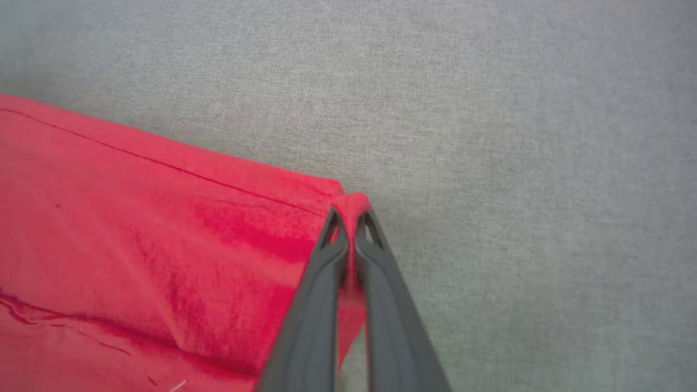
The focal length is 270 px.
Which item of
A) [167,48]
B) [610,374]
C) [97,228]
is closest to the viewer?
[610,374]

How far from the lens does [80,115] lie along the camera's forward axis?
21.4cm

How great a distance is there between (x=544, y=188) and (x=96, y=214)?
1.004 ft

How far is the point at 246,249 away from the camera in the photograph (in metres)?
0.169

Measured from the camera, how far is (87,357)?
15.8 cm

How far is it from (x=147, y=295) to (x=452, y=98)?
24.2 cm

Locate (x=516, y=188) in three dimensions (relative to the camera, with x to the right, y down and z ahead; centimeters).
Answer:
(10.4, -0.3, 16.3)

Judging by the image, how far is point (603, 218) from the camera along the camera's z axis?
0.154 m

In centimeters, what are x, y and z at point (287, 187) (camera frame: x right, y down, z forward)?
(-4.0, -0.4, 17.6)

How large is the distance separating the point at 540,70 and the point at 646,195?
105 mm

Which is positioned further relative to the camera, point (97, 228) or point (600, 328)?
point (97, 228)

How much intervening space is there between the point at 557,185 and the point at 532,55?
102 mm

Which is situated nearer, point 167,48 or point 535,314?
point 535,314

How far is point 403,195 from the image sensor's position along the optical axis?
0.168 m

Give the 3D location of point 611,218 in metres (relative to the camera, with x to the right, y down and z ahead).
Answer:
(0.158, 0.016, 0.154)

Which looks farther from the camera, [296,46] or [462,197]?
[296,46]

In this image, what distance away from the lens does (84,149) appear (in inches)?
8.05

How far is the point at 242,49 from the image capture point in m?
0.218

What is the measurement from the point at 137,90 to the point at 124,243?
12.7 centimetres

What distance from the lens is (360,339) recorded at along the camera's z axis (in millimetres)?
151

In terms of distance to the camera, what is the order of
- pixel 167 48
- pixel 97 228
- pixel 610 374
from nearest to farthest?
1. pixel 610 374
2. pixel 97 228
3. pixel 167 48

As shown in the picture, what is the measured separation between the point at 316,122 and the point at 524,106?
0.143m

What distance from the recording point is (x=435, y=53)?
0.653 ft
